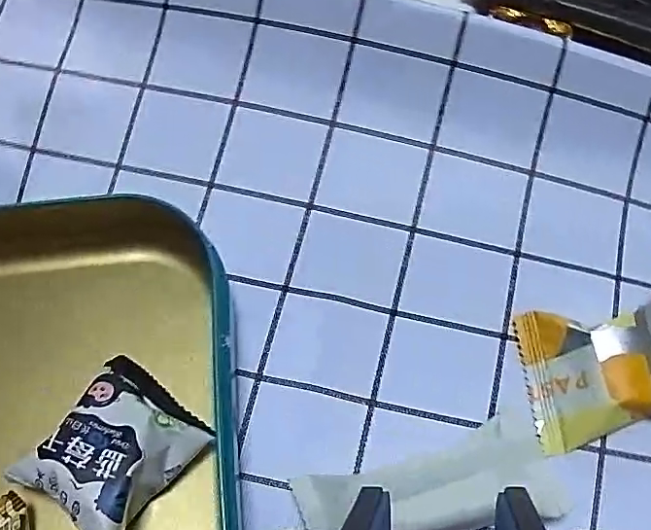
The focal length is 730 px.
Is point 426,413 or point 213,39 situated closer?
point 426,413

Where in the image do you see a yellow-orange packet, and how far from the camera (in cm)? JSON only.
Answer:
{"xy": [617, 373], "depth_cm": 22.9}

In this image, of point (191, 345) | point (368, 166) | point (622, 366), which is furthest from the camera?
point (368, 166)

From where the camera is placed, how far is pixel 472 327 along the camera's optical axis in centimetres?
25.9

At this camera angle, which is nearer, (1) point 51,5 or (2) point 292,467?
(2) point 292,467

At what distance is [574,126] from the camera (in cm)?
27.9

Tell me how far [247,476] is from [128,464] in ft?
0.139

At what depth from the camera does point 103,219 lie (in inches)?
10.29

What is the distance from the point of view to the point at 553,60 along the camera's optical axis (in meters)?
0.273

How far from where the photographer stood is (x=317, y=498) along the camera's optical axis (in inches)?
8.95

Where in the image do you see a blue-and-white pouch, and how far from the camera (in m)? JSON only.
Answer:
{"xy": [112, 456], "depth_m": 0.214}

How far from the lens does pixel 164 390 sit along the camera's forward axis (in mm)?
237

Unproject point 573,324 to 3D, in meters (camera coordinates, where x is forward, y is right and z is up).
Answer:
(0.244, 0.087, -0.020)

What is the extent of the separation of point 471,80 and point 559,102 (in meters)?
0.037

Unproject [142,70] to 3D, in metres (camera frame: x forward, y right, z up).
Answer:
(0.295, -0.079, 0.083)

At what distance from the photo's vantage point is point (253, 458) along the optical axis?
23.8 centimetres

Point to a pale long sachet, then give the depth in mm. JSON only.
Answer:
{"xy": [437, 490], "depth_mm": 227}

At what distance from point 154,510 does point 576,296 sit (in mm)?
172

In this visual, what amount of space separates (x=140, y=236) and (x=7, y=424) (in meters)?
0.086

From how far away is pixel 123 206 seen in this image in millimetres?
254

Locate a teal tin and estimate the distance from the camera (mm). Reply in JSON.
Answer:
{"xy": [219, 325], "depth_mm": 227}
